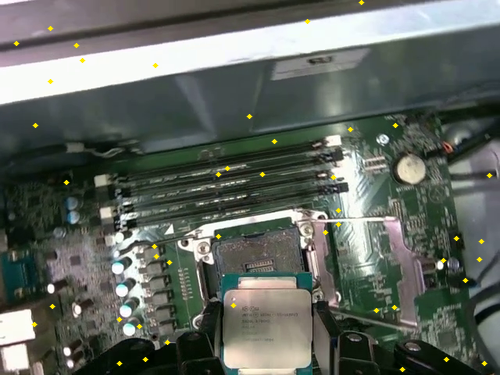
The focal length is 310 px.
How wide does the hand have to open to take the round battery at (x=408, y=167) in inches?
1 in
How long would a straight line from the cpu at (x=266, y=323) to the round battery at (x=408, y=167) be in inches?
6 in
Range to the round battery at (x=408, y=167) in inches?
8 in
